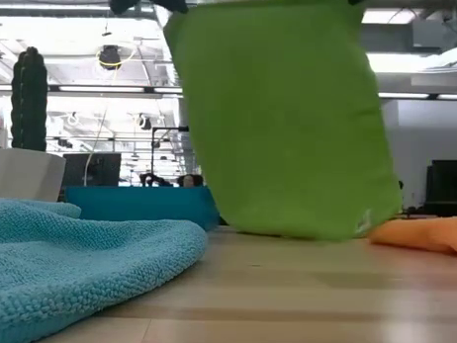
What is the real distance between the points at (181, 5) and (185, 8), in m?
0.008
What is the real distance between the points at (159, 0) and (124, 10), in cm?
9.1
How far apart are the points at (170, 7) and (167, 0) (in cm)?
1.1
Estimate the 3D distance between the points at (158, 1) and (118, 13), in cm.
8.5
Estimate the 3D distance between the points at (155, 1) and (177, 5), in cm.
3.3
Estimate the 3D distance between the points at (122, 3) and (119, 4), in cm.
0.5
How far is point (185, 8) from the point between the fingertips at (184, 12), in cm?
0.6
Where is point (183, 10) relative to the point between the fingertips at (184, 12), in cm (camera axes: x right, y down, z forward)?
-0.1, 0.0, -0.6
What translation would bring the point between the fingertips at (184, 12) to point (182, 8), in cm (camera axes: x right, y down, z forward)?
-0.3, -0.2, -0.7
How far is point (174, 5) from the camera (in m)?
0.457
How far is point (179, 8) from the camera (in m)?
0.457
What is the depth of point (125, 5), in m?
0.519
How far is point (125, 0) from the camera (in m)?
0.515
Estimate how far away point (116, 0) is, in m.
0.489
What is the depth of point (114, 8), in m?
0.503
